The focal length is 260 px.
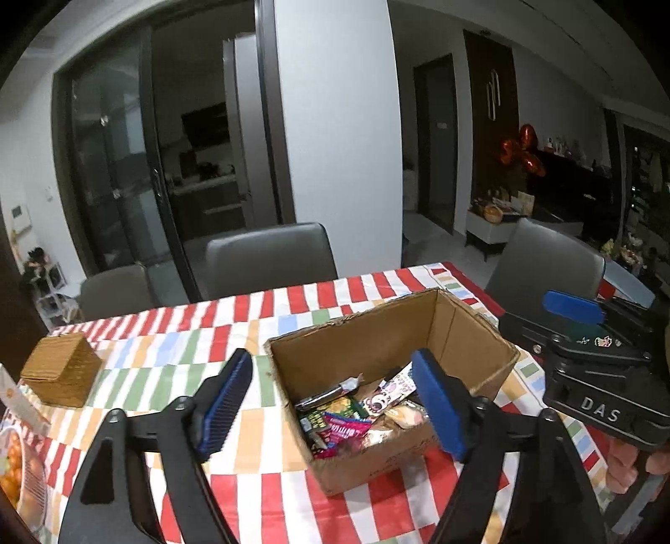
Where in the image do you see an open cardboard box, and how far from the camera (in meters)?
(377, 331), 0.312 meters

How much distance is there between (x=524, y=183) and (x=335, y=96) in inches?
89.92

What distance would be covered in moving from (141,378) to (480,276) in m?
2.25

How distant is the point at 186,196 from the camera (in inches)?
110.55

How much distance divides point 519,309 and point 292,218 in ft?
3.66

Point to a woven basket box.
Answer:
(63, 370)

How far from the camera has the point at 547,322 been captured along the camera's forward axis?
56.6 cm

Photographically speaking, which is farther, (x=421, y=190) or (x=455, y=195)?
(x=421, y=190)

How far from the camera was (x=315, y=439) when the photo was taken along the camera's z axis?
0.29m

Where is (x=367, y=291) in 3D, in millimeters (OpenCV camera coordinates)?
(82, 15, 596)

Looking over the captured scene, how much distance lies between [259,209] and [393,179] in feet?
2.59

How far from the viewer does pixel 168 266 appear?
1.44 m

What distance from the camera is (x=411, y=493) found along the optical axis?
0.22 m

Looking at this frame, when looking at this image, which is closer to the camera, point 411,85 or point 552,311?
point 552,311

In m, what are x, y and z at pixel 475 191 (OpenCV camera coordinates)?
(1.398, -0.912, 2.124)

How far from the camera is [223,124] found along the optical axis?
2393mm

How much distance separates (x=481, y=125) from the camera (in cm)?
176.2

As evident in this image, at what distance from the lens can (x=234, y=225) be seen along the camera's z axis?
3129 mm

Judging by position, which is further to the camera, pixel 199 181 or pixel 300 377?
pixel 199 181
